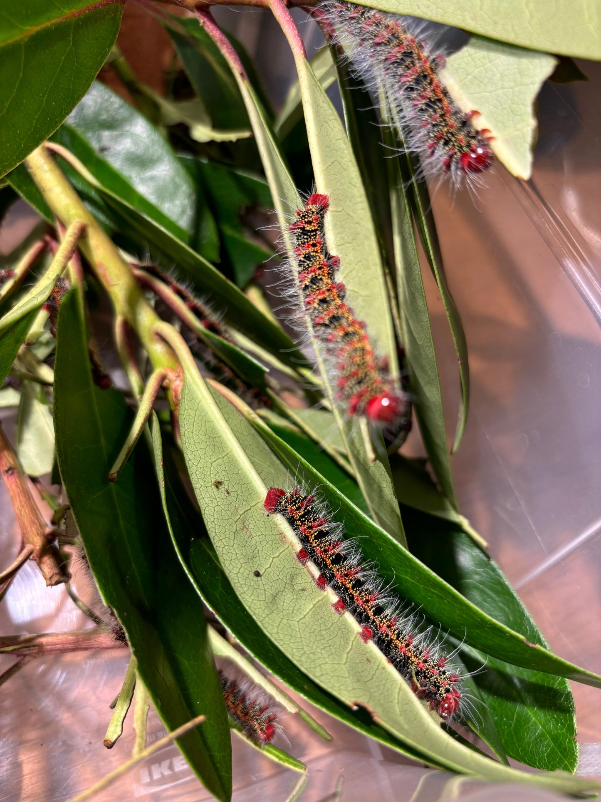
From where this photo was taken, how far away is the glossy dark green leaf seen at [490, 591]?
6.5 inches

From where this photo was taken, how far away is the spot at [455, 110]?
6.0 inches

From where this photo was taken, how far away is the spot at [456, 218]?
8.3 inches

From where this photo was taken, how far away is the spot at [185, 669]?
5.6 inches

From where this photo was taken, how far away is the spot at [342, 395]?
5.5 inches

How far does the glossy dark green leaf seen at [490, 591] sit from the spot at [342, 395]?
2.2 inches

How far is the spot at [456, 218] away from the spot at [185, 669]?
5.2 inches

